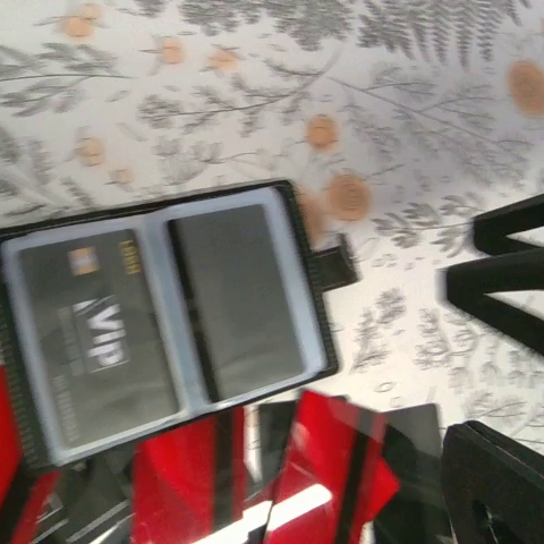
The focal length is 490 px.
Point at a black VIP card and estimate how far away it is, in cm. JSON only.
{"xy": [84, 291], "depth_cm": 21.2}
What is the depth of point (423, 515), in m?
0.265
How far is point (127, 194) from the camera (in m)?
0.234
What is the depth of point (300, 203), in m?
0.264
